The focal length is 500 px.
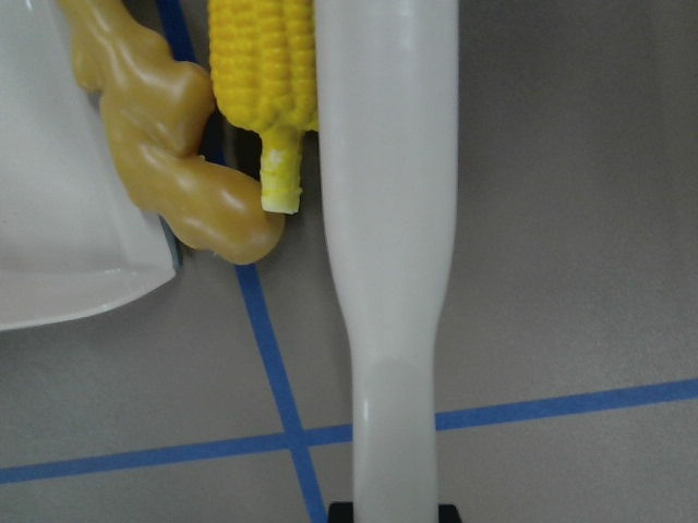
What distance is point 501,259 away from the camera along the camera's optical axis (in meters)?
0.219

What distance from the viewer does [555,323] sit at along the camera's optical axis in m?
0.225

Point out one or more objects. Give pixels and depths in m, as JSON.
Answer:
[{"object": "white brush", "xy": [387, 218], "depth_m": 0.118}]

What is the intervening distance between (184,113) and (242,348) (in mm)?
115

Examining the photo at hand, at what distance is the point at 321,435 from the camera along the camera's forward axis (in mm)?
256

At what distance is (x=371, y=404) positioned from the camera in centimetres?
12.5

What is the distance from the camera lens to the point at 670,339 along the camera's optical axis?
22.1cm

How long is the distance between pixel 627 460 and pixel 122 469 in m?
0.262

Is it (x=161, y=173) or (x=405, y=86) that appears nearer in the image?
(x=405, y=86)

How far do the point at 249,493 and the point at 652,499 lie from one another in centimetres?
20.4

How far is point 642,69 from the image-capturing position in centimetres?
19.1

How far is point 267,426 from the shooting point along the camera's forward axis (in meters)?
0.259

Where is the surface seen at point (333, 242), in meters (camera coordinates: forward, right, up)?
(0.126, -0.004, 0.004)

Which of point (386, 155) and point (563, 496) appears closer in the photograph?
point (386, 155)

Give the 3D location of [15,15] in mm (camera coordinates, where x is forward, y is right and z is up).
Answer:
(211, -141, 103)

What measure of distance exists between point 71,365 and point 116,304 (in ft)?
0.252

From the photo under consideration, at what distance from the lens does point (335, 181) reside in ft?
0.401

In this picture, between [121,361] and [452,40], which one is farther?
[121,361]
